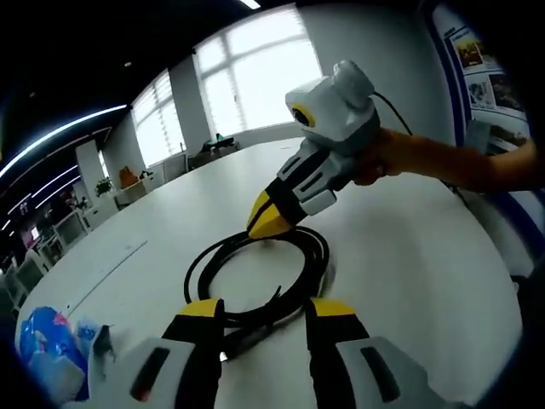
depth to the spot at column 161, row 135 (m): 3.1
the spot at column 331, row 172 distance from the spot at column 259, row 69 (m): 2.5
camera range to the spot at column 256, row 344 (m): 0.1
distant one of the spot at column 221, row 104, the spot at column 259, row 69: spot at column 221, row 104
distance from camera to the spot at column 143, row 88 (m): 2.5
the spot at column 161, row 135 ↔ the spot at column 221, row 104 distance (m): 1.8
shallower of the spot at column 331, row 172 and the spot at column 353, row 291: spot at column 353, row 291
